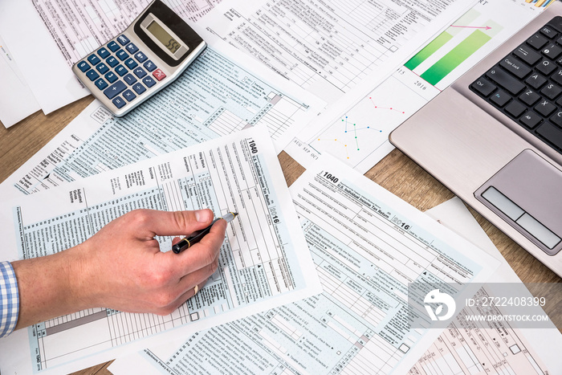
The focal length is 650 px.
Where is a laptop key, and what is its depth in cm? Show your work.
Position in the image: (505, 80)
Opposite edges: (488, 71), (522, 90)
Span in the image = sqrt((522 - 488)^2 + (90 - 71)^2) = 39 px
Actual span: about 4.2 cm
Depth = focal length * actual span / span in the image = 650 * 4.2 / 39 = 70.0 cm
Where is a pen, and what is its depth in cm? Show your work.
Position in the image: (200, 234)
Opposite edges: (173, 250), (237, 212)
Span in the image = sqrt((237 - 173)^2 + (250 - 212)^2) = 74 px
Actual span: about 7.6 cm
Depth = focal length * actual span / span in the image = 650 * 7.6 / 74 = 66.8 cm
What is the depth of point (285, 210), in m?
0.715
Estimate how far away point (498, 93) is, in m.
0.696
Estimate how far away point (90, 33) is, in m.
0.811
